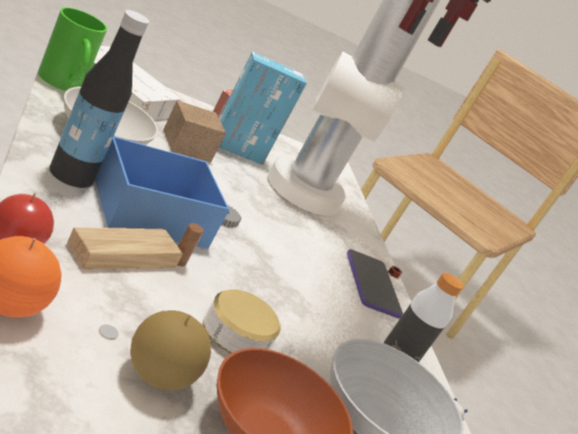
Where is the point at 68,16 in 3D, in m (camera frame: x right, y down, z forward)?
(-0.349, -0.316, 1.208)

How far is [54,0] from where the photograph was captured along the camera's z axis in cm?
341.5

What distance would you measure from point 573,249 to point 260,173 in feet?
10.442

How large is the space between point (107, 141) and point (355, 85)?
41.2 cm

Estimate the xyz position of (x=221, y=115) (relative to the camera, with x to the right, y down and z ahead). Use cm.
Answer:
(-11.6, -17.4, 131.4)

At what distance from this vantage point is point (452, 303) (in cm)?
94.9

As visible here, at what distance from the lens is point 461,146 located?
4739mm

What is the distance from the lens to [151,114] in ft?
4.121

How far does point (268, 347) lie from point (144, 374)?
0.182 metres

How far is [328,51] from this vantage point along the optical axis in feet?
16.877

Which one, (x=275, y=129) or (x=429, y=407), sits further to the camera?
(x=275, y=129)

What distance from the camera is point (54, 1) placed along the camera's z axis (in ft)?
11.172

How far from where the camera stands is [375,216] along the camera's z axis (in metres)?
3.107

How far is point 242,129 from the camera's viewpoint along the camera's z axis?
4.260 ft

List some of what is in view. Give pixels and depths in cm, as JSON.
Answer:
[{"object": "cylinder", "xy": [189, 242], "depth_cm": 93.1}, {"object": "can", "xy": [241, 321], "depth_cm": 84.8}]

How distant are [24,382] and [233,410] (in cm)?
20.5

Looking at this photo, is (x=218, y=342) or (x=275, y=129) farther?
(x=275, y=129)

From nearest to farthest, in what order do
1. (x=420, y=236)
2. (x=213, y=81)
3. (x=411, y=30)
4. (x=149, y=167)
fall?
(x=411, y=30) → (x=149, y=167) → (x=420, y=236) → (x=213, y=81)
